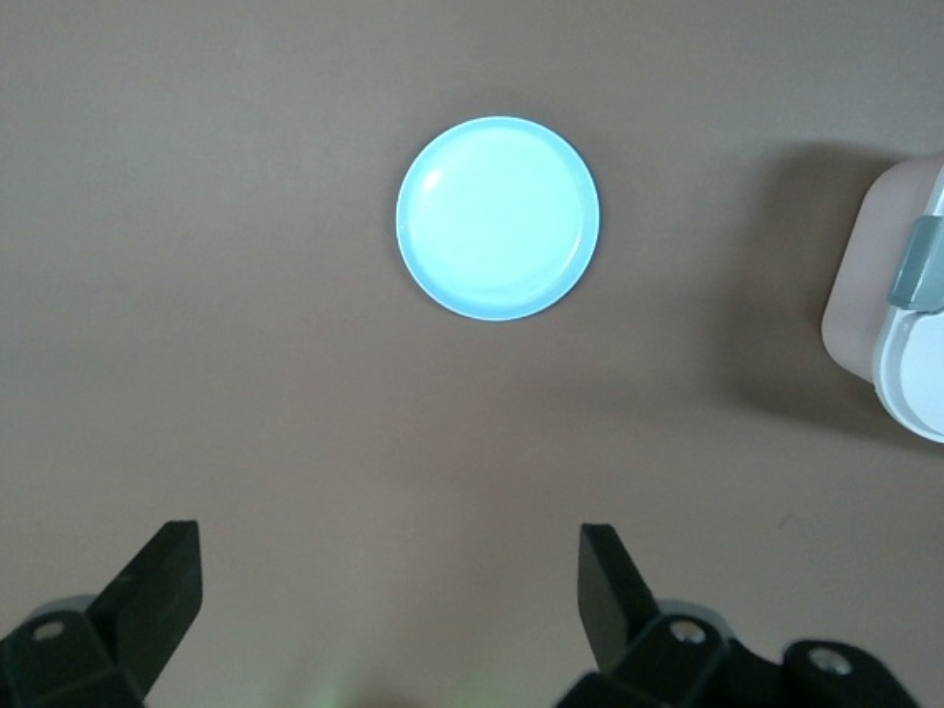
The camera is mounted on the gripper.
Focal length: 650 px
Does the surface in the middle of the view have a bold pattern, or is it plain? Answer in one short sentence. It is a plain greyish-brown surface with no bold pattern.
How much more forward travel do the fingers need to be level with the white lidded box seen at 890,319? It's 29.4 cm.
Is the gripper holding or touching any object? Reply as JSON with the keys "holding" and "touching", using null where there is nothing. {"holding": null, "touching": null}
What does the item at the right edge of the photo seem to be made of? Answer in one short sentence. It seems to be made of plastic.
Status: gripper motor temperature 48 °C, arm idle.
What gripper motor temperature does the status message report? 48 °C
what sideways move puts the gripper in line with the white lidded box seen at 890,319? My estimate is 33.7 cm right.
